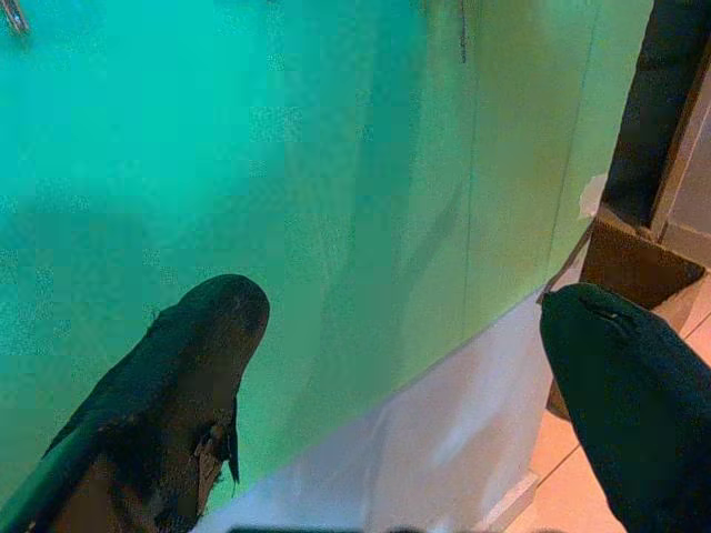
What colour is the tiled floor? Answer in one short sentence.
The tiled floor is a pinkish orange.
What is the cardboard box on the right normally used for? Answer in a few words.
Storing or carrying things
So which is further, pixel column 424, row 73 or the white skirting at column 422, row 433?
the white skirting at column 422, row 433
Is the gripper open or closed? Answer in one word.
Open
